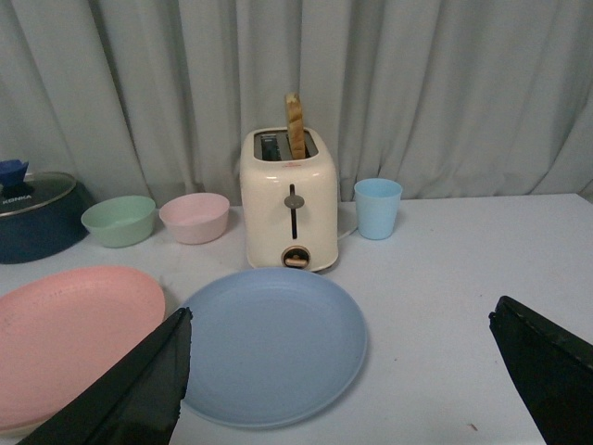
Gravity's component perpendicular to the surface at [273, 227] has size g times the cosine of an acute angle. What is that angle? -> Around 88 deg
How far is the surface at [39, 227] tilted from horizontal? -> Around 86 deg
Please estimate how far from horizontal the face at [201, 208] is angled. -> Around 58 deg
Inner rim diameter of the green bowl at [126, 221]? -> Around 10.9 cm
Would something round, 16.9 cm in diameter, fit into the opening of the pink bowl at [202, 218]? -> No
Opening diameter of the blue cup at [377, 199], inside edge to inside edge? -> Around 6.9 cm
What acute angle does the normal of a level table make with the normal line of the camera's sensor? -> Around 60 deg
